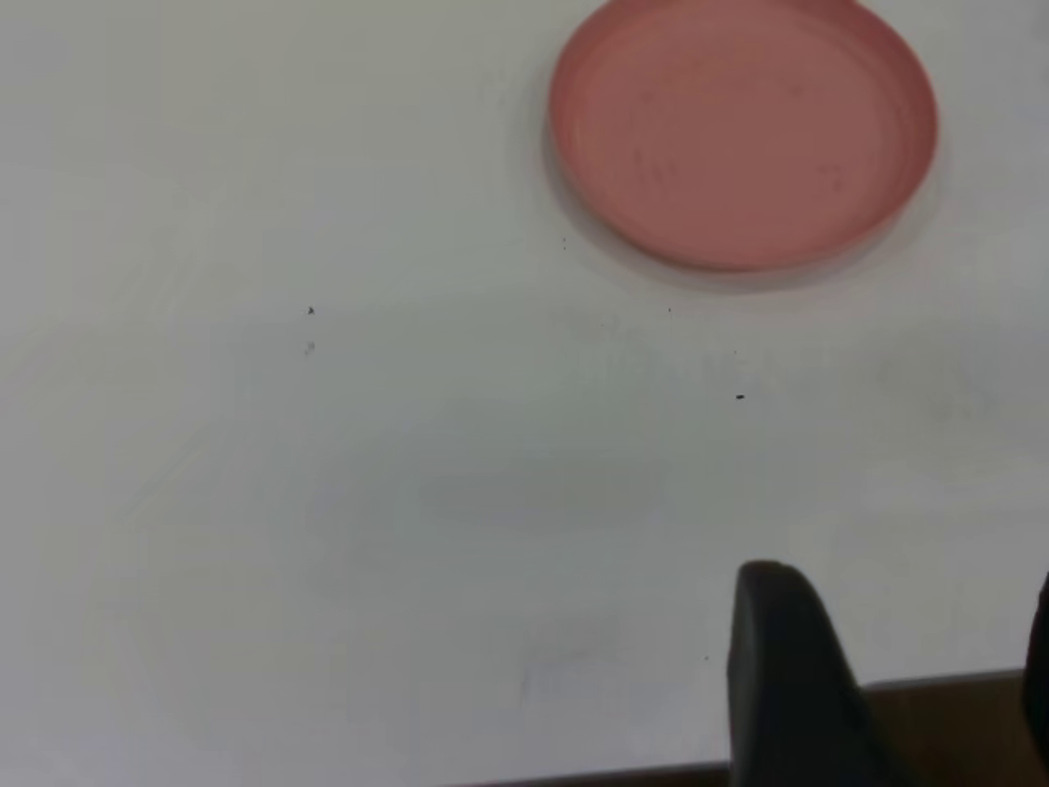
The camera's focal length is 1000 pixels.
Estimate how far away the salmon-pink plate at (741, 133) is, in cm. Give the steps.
Real size ≈ 19.8 cm
Edges: (551, 136), (938, 136)
Size in the image = 938 - 551 = 387 px
Depth = focal length × real size / size in the image = 1000 × 19.8 / 387 = 51.2 cm
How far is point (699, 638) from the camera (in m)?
0.423
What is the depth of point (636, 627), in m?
0.426
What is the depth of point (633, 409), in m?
0.471
